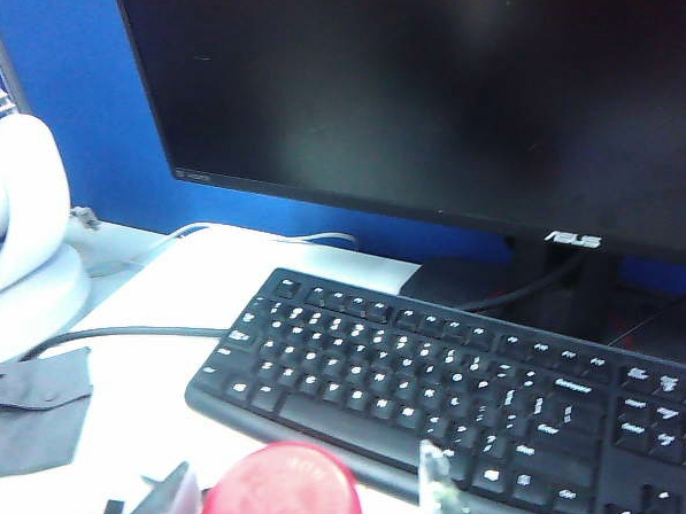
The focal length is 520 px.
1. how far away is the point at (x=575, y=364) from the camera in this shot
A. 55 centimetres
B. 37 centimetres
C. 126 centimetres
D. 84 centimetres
B
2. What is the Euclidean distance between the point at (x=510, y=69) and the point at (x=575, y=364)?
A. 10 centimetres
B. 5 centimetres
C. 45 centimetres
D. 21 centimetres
D
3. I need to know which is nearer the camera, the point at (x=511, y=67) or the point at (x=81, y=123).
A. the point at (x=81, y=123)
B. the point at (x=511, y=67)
B
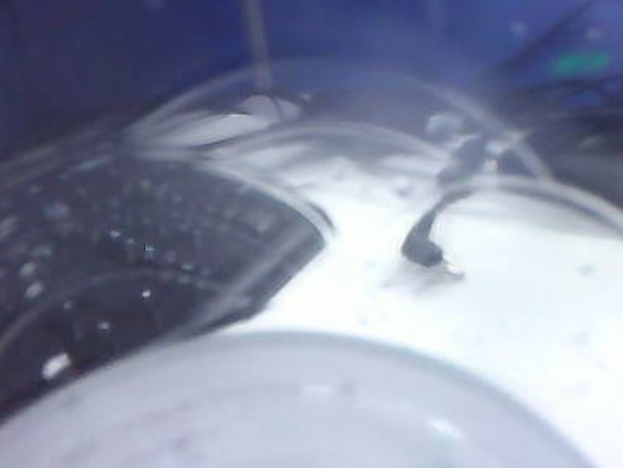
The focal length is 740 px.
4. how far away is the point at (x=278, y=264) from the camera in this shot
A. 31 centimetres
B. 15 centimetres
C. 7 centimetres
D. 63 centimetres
A
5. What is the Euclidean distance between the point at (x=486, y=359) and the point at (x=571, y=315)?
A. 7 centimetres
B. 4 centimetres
B
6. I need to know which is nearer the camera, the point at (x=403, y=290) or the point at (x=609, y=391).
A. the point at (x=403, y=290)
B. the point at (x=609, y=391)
B
